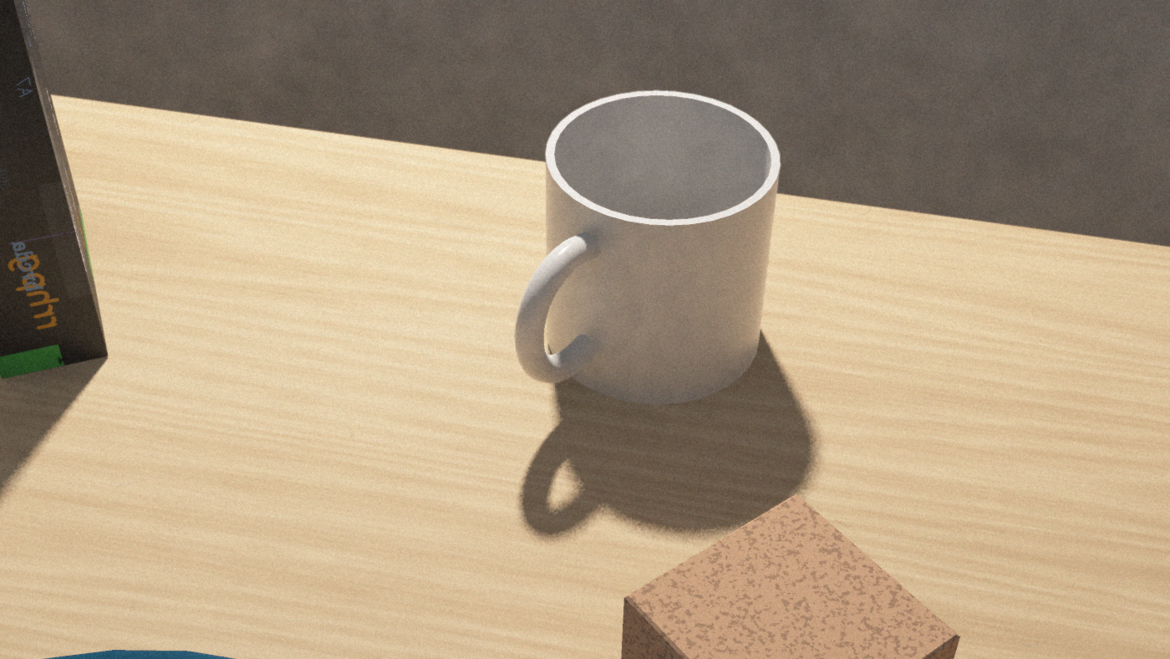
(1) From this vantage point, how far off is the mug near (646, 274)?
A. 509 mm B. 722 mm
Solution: A.
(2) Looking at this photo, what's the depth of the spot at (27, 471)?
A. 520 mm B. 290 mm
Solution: A.
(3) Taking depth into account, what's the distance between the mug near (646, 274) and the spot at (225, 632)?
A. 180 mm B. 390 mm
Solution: A.
